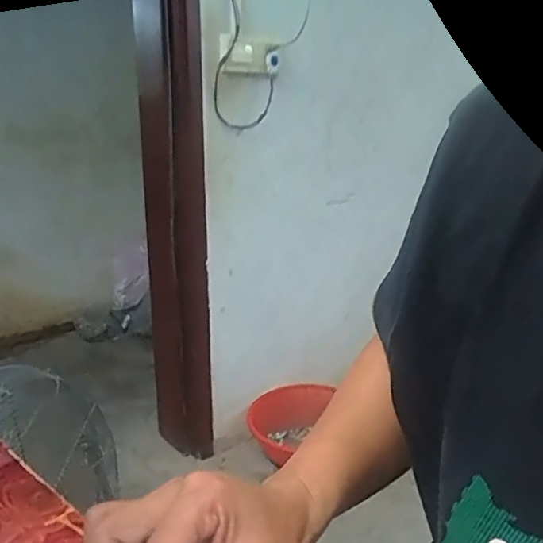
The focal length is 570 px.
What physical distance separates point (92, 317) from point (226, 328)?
4.454 ft

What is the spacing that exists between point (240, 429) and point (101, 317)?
51.35 inches

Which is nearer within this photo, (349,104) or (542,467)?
(542,467)

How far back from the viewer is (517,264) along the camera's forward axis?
0.238m

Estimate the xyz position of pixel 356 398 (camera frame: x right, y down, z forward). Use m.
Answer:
(0.060, 0.089, 0.400)

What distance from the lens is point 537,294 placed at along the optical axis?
0.749ft

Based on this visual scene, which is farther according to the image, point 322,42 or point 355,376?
point 322,42

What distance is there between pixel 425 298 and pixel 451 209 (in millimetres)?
48

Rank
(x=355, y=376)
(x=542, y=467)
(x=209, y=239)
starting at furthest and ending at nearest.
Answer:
(x=209, y=239), (x=355, y=376), (x=542, y=467)

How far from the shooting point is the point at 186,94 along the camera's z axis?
128.7 cm

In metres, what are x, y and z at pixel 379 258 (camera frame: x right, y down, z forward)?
(0.383, -0.047, 2.018)

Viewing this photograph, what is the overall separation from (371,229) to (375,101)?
16.95 inches

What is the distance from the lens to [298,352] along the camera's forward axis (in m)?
1.877

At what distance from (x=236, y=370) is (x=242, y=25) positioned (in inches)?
37.77

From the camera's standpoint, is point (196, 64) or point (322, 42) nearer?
point (196, 64)

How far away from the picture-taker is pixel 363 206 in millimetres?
1907

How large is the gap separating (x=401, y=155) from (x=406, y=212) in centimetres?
20.3

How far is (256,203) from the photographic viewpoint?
1.589 metres

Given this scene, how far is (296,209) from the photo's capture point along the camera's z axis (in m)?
1.720

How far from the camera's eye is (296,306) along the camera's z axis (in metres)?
1.837

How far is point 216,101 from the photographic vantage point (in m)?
1.353

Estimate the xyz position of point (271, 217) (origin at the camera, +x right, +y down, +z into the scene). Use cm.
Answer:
(-0.1, -15.7, 165.7)

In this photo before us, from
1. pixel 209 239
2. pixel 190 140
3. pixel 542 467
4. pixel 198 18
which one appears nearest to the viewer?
pixel 542 467
